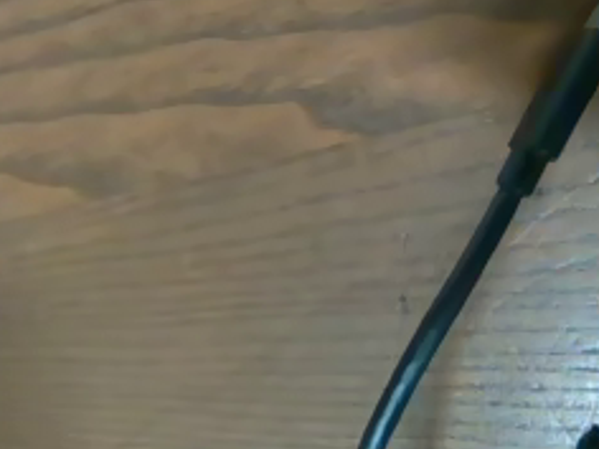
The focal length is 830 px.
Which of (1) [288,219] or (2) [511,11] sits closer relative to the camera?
(2) [511,11]

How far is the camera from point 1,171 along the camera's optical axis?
0.815 feet

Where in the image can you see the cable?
[414, 346]

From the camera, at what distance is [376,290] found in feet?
0.587

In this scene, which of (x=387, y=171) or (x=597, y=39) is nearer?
(x=597, y=39)

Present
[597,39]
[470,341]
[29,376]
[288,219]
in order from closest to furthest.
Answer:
[597,39], [470,341], [288,219], [29,376]

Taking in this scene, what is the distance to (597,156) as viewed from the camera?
0.483ft

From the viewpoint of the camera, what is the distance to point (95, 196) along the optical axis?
226 mm

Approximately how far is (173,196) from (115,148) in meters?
0.023

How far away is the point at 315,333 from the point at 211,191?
0.141ft

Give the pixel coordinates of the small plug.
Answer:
(567, 79)

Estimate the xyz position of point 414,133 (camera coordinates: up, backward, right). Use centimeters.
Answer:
(1.8, -16.7, 2.3)

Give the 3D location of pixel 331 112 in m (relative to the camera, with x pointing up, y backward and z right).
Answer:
(0.024, -0.178, 0.007)

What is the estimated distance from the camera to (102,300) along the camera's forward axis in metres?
0.232

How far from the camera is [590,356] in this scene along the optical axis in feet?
0.505

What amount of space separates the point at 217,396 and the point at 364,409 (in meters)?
0.045

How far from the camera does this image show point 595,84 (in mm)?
142

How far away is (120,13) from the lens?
8.23 inches

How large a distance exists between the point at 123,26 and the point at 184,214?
50 mm
